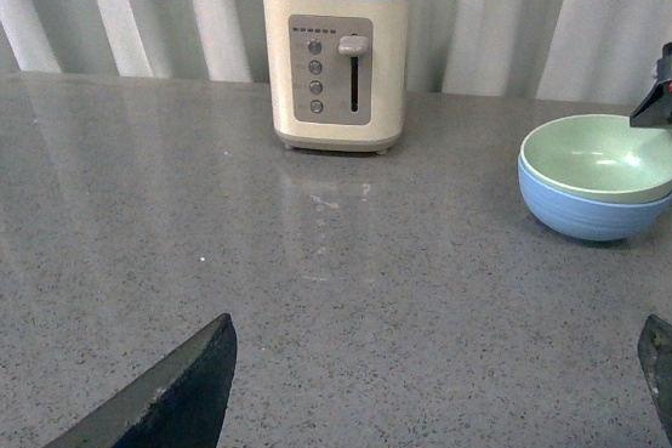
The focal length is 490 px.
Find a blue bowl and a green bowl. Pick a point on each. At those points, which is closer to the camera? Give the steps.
Blue bowl: at (580, 217), depth ≈ 38.7 cm
Green bowl: at (594, 157), depth ≈ 47.7 cm
Compare the depths: 38.7 < 47.7
Closer: blue bowl
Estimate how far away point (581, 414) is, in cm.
27.5
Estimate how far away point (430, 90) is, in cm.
80.4
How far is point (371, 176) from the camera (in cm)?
52.3
